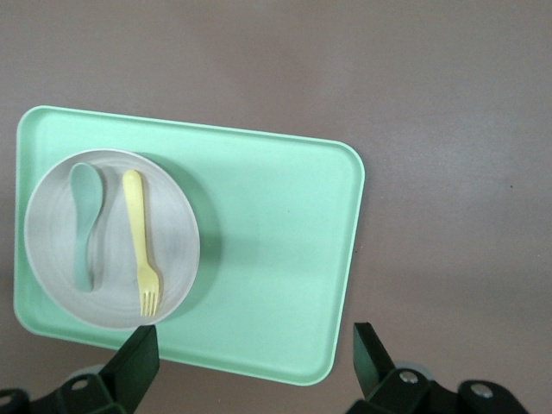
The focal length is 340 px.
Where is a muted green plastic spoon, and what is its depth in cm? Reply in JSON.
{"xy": [87, 187], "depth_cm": 36.4}
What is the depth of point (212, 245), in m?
0.365
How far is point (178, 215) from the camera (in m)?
0.363
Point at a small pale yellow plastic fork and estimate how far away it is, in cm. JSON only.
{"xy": [148, 279], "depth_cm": 36.9}
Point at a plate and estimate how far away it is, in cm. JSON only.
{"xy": [112, 305], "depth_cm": 38.6}
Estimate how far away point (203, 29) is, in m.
0.339
